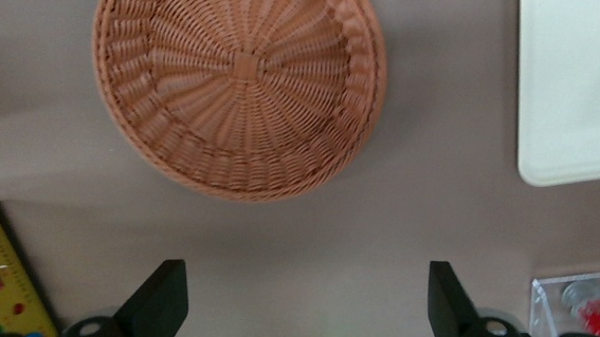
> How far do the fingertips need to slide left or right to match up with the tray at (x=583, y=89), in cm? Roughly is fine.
Best guess: 29 centimeters to the right.
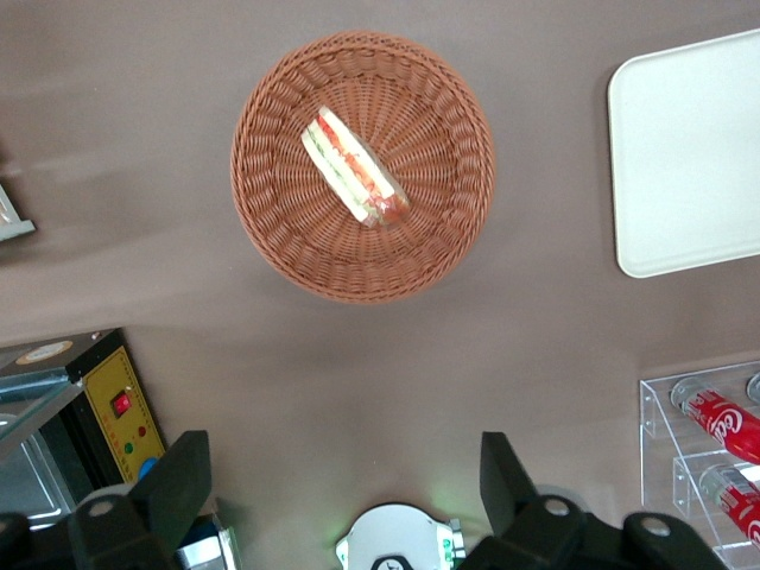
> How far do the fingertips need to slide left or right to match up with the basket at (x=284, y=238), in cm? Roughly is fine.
Best guess: 11 centimeters to the left.
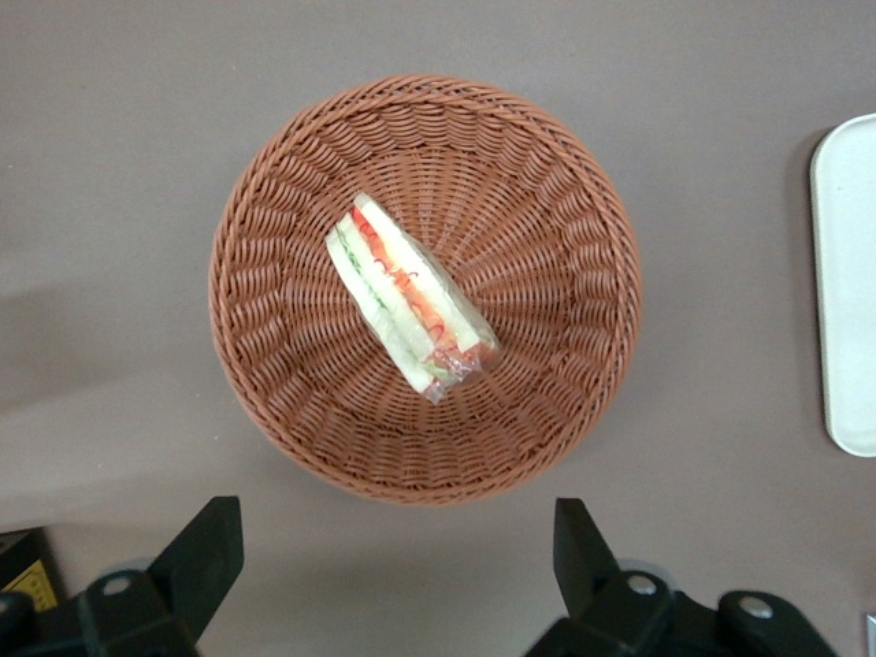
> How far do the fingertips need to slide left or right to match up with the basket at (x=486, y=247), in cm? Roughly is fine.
Best guess: 5 centimeters to the right.
